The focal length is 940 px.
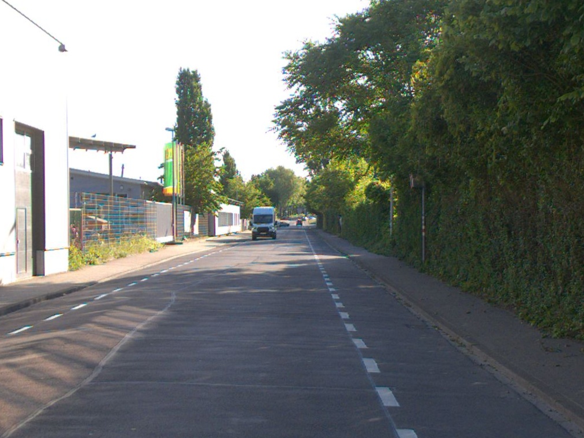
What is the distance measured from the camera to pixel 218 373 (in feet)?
29.2

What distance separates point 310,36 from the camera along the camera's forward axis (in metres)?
34.5

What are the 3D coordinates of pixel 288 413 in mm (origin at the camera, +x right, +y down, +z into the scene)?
(-26, 1408, 7084)

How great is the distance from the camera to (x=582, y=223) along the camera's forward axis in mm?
12626

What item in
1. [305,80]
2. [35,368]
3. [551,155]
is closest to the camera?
[35,368]

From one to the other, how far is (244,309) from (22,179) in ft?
47.1

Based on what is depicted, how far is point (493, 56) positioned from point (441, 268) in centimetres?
1485

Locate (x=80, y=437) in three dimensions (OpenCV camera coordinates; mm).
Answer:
(-1463, 1438, 6504)

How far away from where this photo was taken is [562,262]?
45.7ft

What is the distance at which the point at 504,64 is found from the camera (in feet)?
36.5

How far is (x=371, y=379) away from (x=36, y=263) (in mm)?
21852

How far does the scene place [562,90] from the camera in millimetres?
10836

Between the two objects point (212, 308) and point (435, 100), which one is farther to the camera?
point (435, 100)

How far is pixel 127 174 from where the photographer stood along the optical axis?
76.0 metres

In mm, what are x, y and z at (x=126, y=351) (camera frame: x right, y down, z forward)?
(-1845, 1412, 10471)

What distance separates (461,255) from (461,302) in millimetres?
6134

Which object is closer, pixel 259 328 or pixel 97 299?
pixel 259 328

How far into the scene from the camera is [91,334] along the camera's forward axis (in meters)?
12.3

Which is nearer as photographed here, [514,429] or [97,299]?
[514,429]

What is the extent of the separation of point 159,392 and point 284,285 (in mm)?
12239

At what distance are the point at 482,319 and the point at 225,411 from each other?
7.64 m

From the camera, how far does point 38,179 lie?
29159 millimetres

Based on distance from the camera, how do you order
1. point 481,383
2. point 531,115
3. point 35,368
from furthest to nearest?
point 531,115 → point 35,368 → point 481,383
